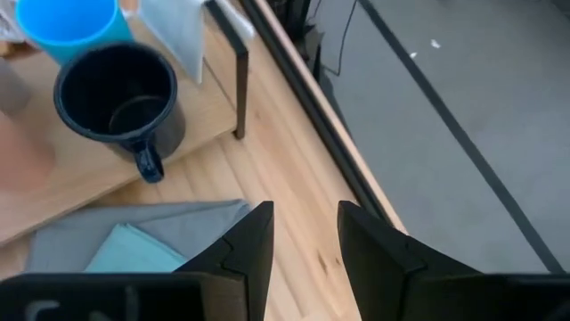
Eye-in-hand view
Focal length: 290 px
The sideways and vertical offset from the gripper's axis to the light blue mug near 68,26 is 0.23 meters to the left and 0.08 meters up.
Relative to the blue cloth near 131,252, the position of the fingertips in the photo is higher.
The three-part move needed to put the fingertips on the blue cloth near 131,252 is 0.18 meters to the left, 0.15 meters down and 0.17 meters forward.
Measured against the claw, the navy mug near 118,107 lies left.
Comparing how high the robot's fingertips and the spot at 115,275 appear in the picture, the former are higher.
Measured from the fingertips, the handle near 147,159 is 0.21 meters away.
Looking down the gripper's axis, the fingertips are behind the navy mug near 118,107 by 0.24 meters.
